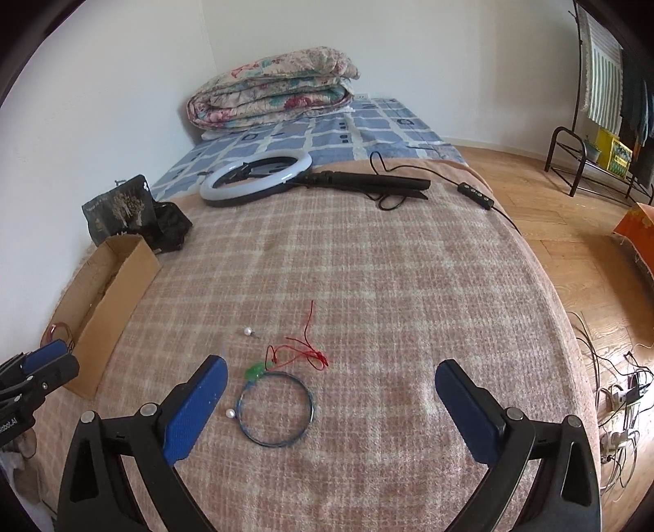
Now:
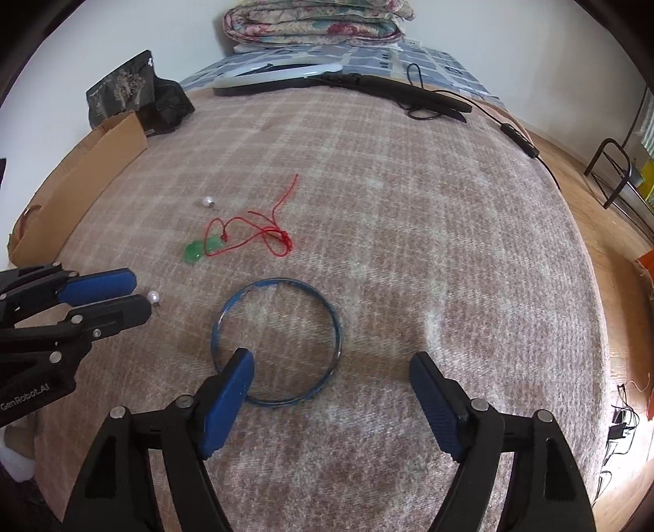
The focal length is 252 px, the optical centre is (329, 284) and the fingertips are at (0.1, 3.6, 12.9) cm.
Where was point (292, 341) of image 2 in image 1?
[342, 421]
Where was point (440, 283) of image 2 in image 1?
[427, 361]
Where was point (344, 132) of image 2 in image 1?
[334, 245]
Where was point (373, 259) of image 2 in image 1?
[381, 357]
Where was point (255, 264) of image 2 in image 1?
[304, 378]
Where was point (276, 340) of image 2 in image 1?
[331, 423]
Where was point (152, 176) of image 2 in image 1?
[182, 303]
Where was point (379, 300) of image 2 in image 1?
[390, 384]
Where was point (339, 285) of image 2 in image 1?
[363, 380]
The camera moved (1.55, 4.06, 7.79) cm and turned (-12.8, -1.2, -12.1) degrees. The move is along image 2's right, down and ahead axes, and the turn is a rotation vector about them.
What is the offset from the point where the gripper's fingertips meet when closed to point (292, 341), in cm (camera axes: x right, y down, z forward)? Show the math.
Same point in image 1: (342, 421)
Lens distortion: significant, but it mostly cancels in the depth
Corrected for the turn = (342, 421) rotated by (12.8, 1.2, 12.1) degrees = (325, 356)
Disparity in x = 325 − 292 = 33 px
Pixels from centre = 325 − 329 = -4 px
Depth = (focal length × move right − pixels from centre × move ahead) / disparity = (252 × 1.55 − (-4) × 7.79) / 33 = (390.6 − (-31.16)) / 33 = 421.76 / 33 = 12.8 cm
Right of the camera = (x − centre x) × depth / focal length = (292 − 329) × 12.8 / 252 = -1.9 cm
Down from the camera = (y − centre y) × depth / focal length = (341 − 284) × 12.8 / 252 = 2.9 cm
Offset = (right, down, depth) − fingertips = (-1.9, 2.9, 12.8) − (0.1, 3.6, 12.9) = (-2.0, -0.7, -0.1) cm
Would closing now pinch that exact spot? yes
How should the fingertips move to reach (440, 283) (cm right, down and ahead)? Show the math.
Same point in image 1: (427, 361)
Lens distortion: too large to triangulate
Estimated depth ≈ 14.1 cm
Right of the camera ≈ 6.7 cm
Down from the camera ≈ -0.1 cm
Offset = (right, down, depth) − fingertips = (6.7, -0.1, 14.1) − (0.1, 3.6, 12.9) = (6.6, -3.7, 1.2) cm
Would closing now pinch that exact spot? no
